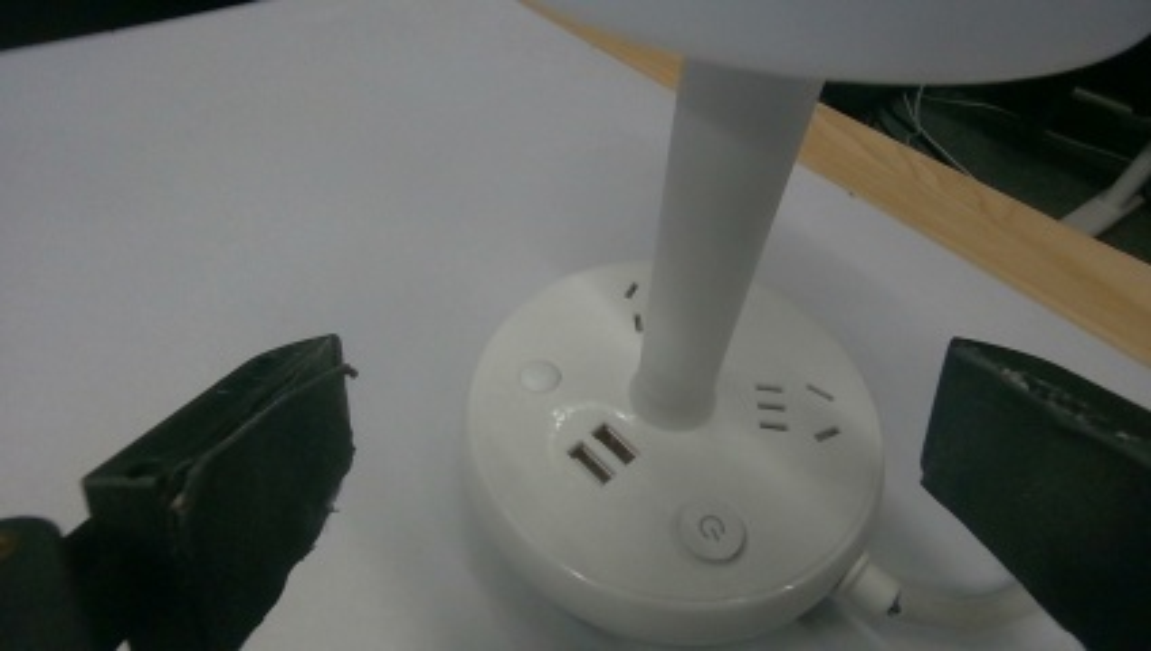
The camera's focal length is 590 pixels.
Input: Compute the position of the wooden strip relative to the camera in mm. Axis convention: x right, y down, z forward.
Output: 238, -23, 273
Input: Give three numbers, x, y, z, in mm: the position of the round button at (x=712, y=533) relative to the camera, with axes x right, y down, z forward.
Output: 33, 49, 139
